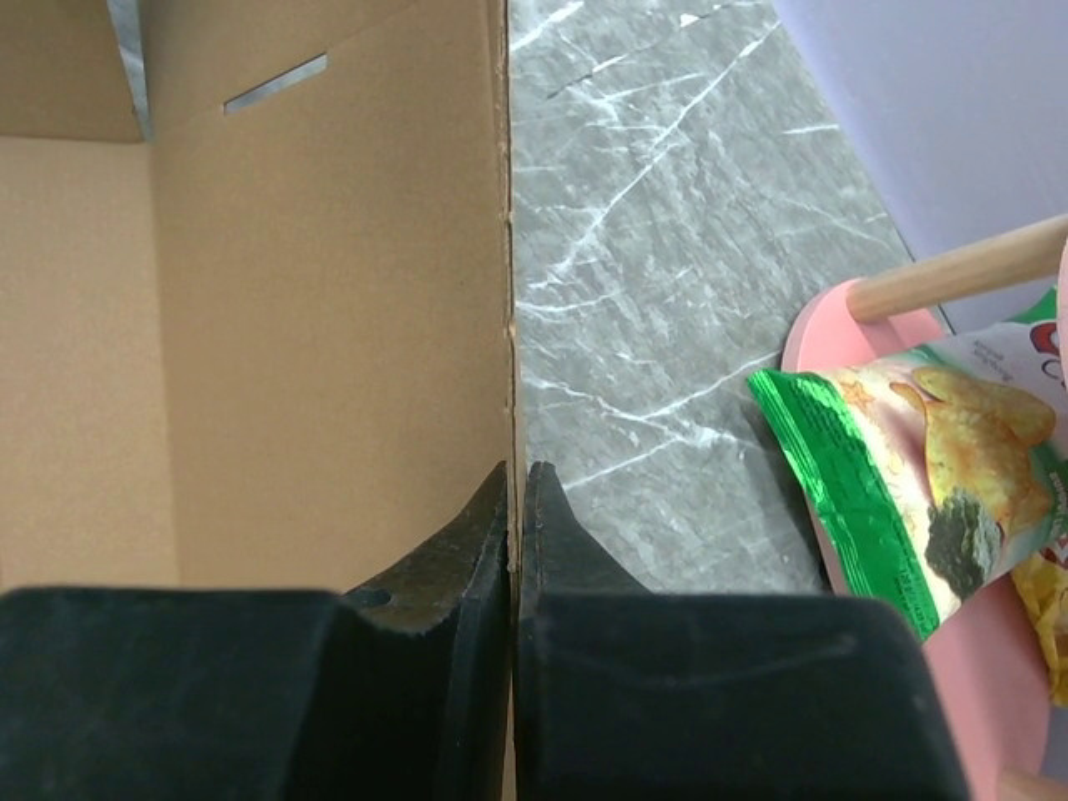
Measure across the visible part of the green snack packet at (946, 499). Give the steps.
True size ≈ 14.6 cm
Edge pixels: (905, 352), (972, 593)
Apparent size = √((972 - 905)² + (593 - 352)²) = 250 px
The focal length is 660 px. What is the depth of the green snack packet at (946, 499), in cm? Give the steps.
Depth = focal length · true size / apparent size = 660 · 14.6 / 250 = 38.5 cm
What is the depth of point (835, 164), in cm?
51.0
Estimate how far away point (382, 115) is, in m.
0.171
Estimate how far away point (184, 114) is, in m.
0.226
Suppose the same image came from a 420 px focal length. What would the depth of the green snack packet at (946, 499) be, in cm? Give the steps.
Depth = focal length · true size / apparent size = 420 · 14.6 / 250 = 24.5 cm
